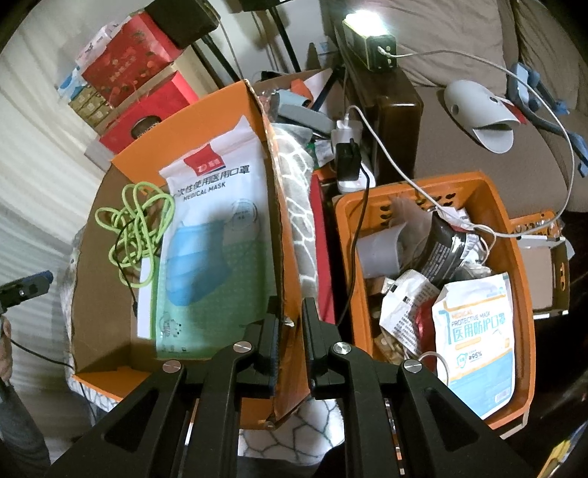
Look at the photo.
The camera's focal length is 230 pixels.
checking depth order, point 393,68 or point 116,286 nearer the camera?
Point 116,286.
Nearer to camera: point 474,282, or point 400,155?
Point 474,282.
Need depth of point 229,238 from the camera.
8.5 inches.
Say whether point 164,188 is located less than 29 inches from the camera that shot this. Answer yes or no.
Yes.
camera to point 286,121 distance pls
20.7 inches.
